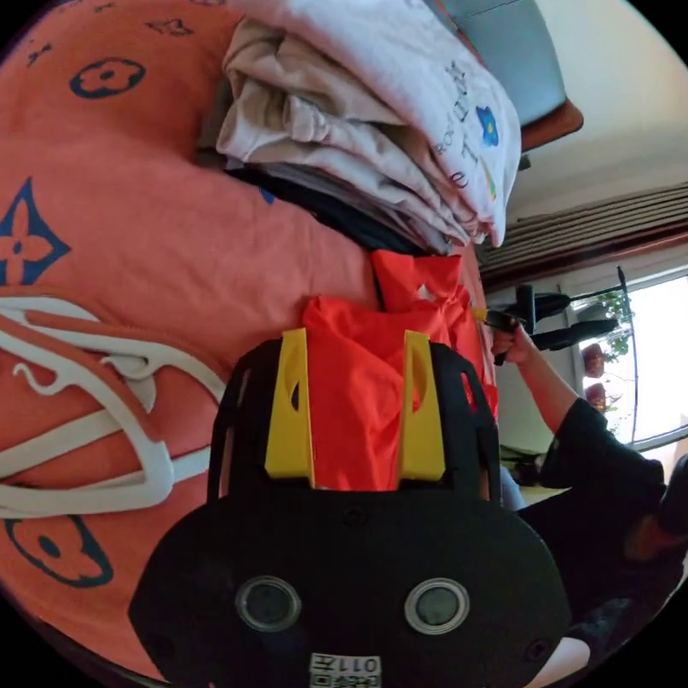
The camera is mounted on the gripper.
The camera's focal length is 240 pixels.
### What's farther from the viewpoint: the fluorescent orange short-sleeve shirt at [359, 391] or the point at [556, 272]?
Comparing the fluorescent orange short-sleeve shirt at [359, 391] with the point at [556, 272], the object at greater depth is the point at [556, 272].

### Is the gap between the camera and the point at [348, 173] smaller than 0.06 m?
no

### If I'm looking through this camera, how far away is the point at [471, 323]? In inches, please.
The distance between the lens and the point at [471, 323] is 17.7 in.

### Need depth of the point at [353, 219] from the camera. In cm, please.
From the lens, the point at [353, 219] is about 21.9 cm away.

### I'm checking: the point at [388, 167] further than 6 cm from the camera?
yes

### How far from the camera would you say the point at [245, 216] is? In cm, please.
From the lens, the point at [245, 216] is about 14.2 cm away.

